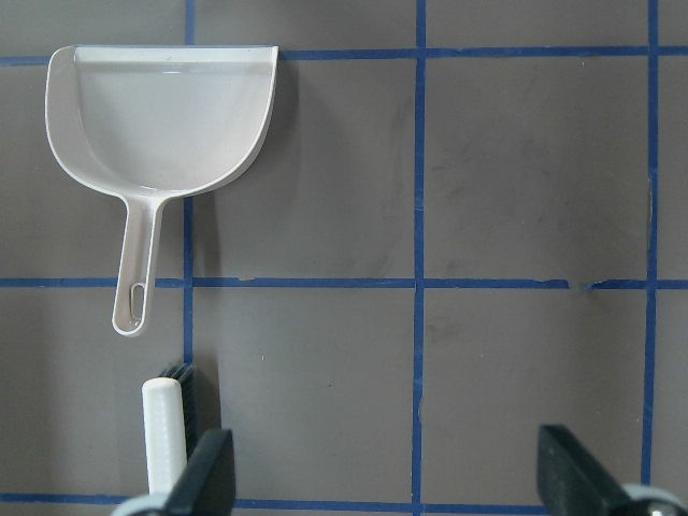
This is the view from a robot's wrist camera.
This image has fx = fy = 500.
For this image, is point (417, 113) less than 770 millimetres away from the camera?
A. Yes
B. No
A
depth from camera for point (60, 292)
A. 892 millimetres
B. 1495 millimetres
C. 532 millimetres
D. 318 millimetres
C
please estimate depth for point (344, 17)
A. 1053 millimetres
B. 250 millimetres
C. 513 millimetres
C
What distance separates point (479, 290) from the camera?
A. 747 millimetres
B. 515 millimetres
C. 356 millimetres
B
